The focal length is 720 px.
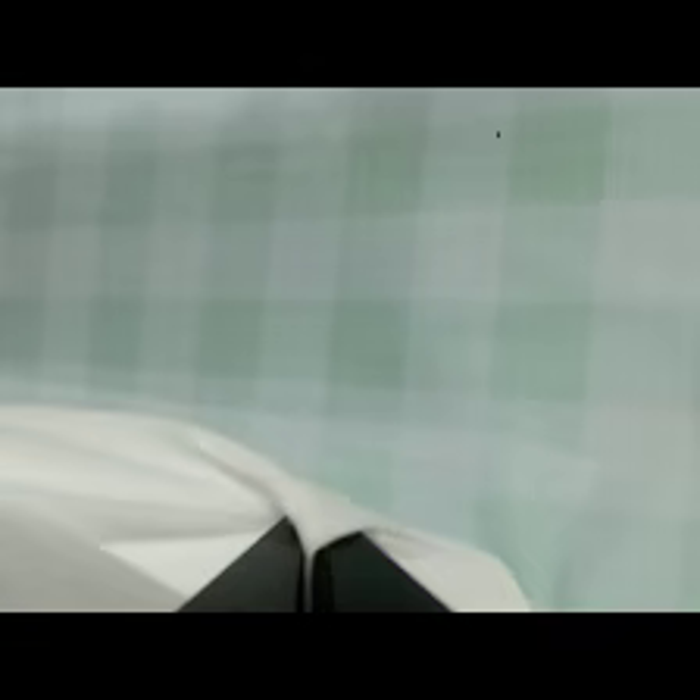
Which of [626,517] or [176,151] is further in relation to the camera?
[176,151]

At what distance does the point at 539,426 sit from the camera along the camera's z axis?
295mm

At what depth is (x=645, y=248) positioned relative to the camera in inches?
11.10

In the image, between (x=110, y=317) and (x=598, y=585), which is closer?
(x=598, y=585)

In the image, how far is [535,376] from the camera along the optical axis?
298 millimetres

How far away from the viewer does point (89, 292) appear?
1.389 ft

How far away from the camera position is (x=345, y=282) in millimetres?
343

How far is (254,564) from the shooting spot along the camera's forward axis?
0.500ft

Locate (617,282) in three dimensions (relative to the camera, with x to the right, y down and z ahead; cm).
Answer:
(12.5, -4.2, 28.6)

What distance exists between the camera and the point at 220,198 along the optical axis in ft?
1.26

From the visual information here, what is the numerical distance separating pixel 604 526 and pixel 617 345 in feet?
0.24

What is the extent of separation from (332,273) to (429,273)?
0.05 metres

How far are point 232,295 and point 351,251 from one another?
7.0cm

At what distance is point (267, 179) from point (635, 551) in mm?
243

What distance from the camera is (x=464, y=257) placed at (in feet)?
1.04

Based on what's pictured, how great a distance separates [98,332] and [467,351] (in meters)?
0.22

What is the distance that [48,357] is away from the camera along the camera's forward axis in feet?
1.43

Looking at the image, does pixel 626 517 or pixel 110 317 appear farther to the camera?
pixel 110 317

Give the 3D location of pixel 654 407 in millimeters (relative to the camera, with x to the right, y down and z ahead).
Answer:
(134, 7, 275)

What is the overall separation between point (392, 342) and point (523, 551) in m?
0.11

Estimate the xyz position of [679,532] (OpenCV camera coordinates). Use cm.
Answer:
(14.3, 5.5, 27.5)
